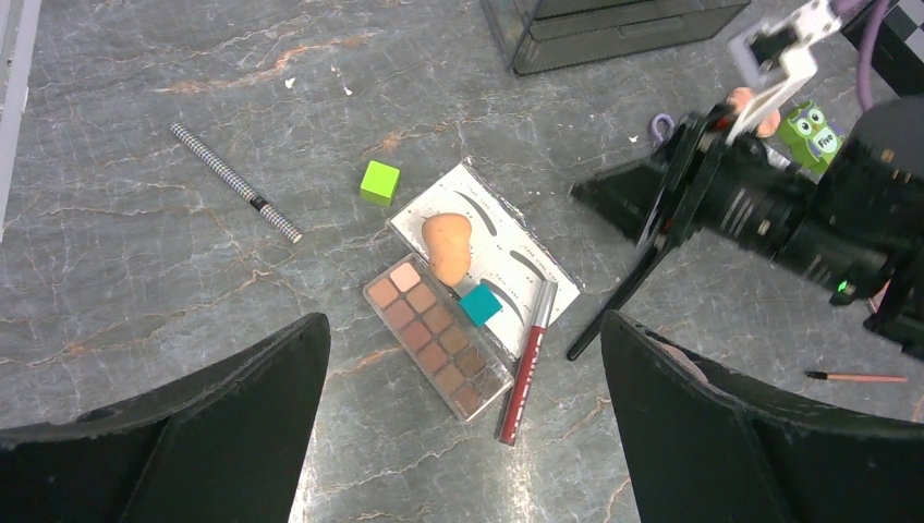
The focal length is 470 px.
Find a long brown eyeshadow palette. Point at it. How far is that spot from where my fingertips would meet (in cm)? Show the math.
Where the fingertips would meet: pixel (463, 321), depth: about 14.9 cm
Long brown eyeshadow palette: pixel (437, 335), depth: about 36.7 cm
Ahead = object depth - fingertip depth = 36.7 - 14.9 = 21.8 cm
Right of the fingertips: about -2.3 cm
Down from the fingertips: about 3.8 cm
Total distance = sqrt(ahead^2 + right^2 + down^2) = sqrt(21.8^2 + (-2.3)^2 + 3.8^2) = 22.2 cm
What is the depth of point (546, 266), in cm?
40.2
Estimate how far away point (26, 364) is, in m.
0.309
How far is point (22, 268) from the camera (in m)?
0.321
